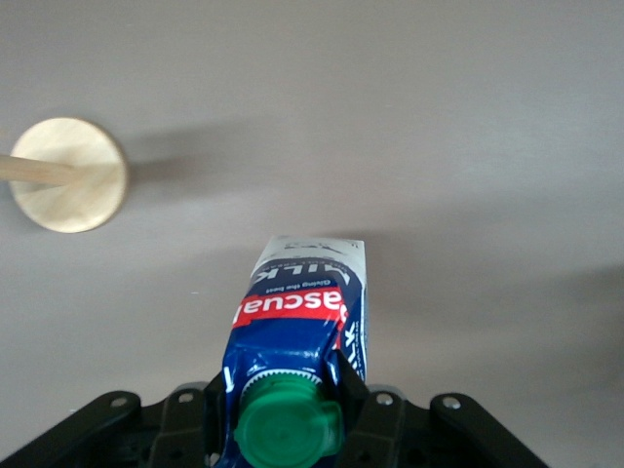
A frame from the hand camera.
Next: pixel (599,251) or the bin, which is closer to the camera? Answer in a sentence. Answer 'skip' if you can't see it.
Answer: skip
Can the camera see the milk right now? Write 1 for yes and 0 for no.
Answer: 1
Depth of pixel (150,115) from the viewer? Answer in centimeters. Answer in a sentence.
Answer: I'd say 41.0 cm.
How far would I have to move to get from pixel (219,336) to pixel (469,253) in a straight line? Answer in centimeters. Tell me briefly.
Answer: Roughly 29.6 cm.
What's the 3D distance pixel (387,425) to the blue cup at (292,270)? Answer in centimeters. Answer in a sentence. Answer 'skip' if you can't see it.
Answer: skip
